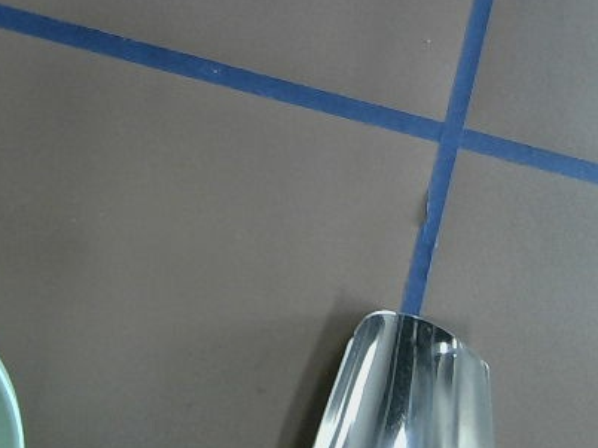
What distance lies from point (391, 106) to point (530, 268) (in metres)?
0.11

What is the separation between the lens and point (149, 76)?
12.01 inches

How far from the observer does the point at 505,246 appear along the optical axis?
347mm

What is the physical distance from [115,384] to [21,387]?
0.04 meters

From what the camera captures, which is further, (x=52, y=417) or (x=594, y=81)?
(x=594, y=81)

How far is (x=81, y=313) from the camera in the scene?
12.05 inches

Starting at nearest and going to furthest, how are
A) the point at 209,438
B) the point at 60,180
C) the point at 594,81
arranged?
the point at 60,180, the point at 209,438, the point at 594,81

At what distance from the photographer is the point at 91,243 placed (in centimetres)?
30.5

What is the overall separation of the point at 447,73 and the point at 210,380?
7.25 inches

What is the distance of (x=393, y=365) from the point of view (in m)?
0.32

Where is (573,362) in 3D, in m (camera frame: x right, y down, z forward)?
(0.138, 0.070, 0.359)

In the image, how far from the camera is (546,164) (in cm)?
34.9

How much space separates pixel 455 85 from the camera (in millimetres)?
336

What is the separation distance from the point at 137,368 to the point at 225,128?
11.6 centimetres

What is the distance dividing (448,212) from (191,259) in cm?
12.7

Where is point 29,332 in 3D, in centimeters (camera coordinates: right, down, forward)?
(-11.9, 4.8, 30.2)

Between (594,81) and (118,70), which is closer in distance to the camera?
(118,70)

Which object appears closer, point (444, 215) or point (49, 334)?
point (49, 334)

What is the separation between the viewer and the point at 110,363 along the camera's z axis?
1.018 feet

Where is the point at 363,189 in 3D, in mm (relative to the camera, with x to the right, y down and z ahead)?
(31, -16, 330)

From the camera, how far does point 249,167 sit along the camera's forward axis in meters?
0.32

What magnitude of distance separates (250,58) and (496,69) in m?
0.12

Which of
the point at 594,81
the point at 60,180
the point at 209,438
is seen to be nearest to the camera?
the point at 60,180
